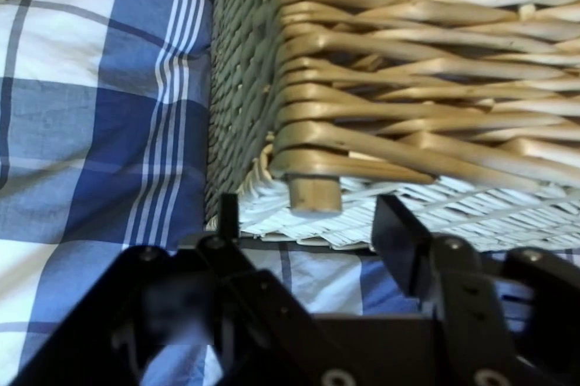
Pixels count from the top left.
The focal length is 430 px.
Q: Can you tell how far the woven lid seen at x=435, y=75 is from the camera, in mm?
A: Its depth is about 158 mm.
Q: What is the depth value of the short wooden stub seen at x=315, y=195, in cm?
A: Roughly 14.7 cm from the viewpoint.
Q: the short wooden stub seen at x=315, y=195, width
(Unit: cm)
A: That'd be about 1.7 cm.
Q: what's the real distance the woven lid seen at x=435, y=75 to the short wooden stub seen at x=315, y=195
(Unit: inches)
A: Around 2.5 in.
